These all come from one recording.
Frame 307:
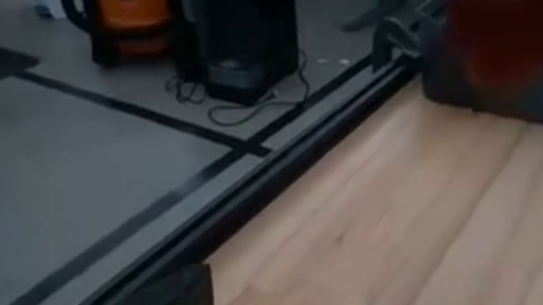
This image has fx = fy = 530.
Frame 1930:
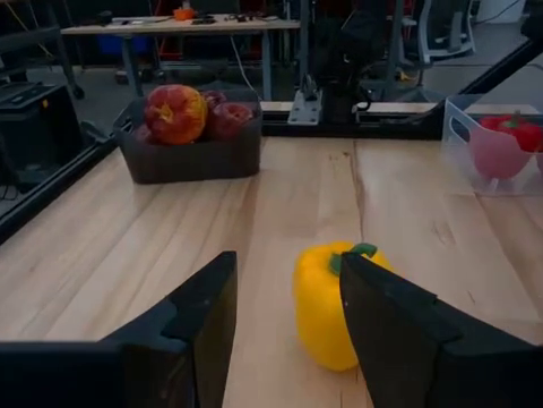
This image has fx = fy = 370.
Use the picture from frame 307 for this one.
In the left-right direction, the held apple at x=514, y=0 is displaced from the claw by 7.2 centimetres right.
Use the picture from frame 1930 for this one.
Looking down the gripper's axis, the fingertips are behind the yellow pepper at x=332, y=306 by 8.6 centimetres.
